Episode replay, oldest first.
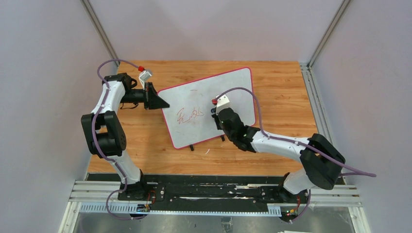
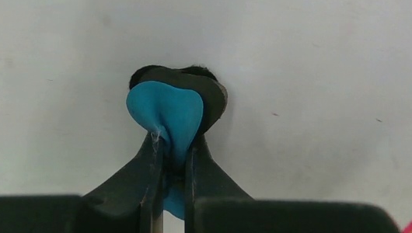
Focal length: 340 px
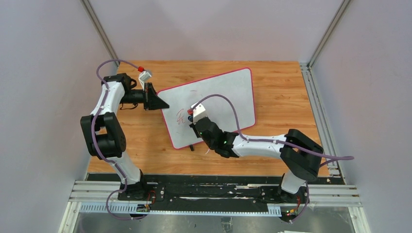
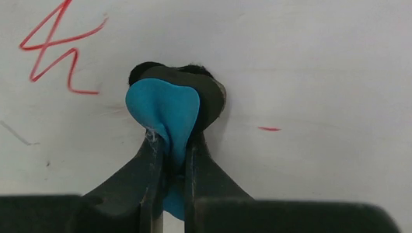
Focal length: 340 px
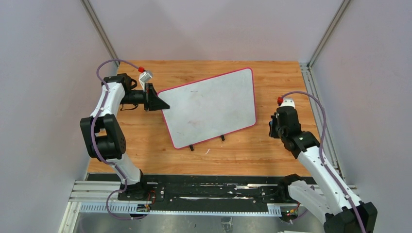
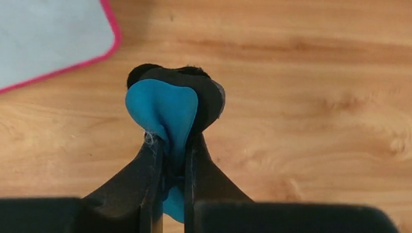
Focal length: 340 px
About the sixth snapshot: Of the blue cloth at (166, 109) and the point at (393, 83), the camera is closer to the blue cloth at (166, 109).
